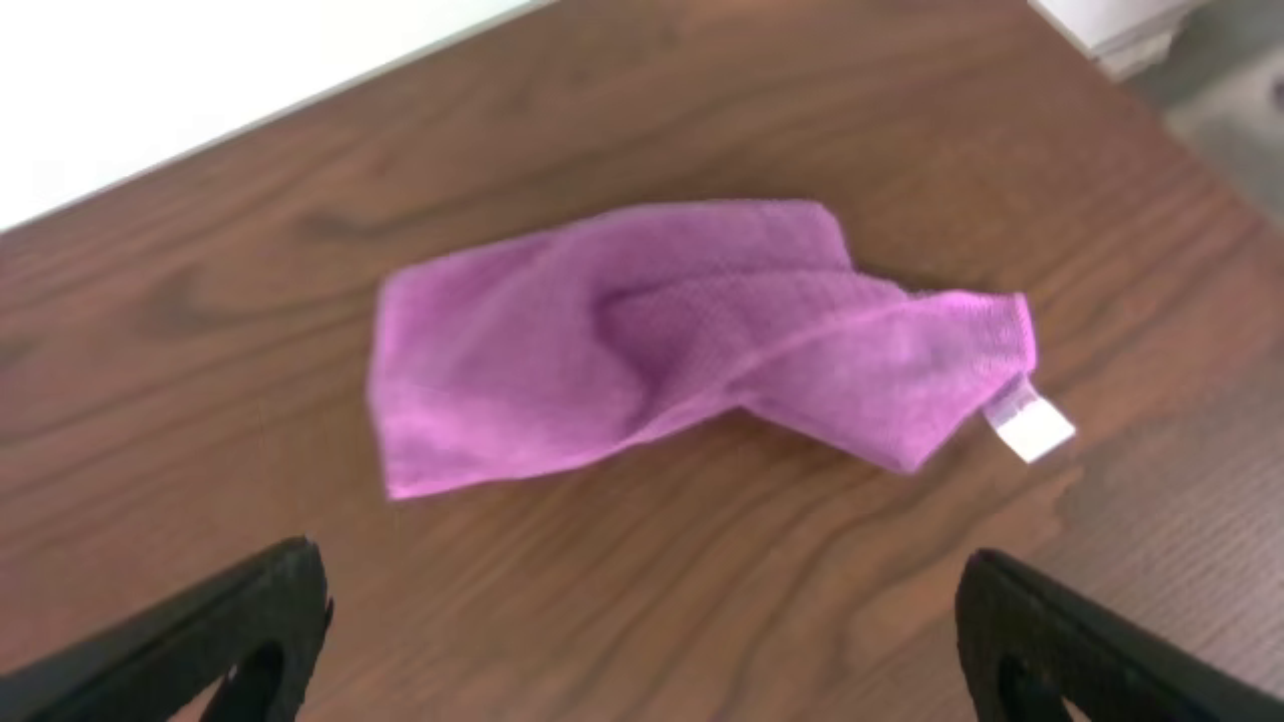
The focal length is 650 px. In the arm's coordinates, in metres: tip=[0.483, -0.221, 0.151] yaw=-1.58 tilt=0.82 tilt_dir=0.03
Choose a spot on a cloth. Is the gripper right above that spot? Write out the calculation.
Cloth: at (590, 331)
Spot straight below the gripper: (654, 614)
Error right in the picture ≈ -0.022 m
Error up in the picture ≈ 0.094 m
Picture right, in the arm's axes = (cos(yaw), sin(yaw)) = (cos(-1.58), sin(-1.58)) = (-0.009, -1.000)
Picture up, in the arm's axes = (-sin(yaw), cos(yaw)) = (1.000, -0.009)
Move = error right × picture right + error up × picture up = -0.022 × (-0.009, -1.000) + 0.094 × (1.000, -0.009) = (0.094, 0.021) m
Target = tip + move = (0.483, -0.221) + (0.094, 0.021) = (0.577, -0.200) m
Length of the move = √(0.094² + 0.021²) = 0.096 m
Lined up (within 0.02 m)? 0.096 ≥ 0.02, so no
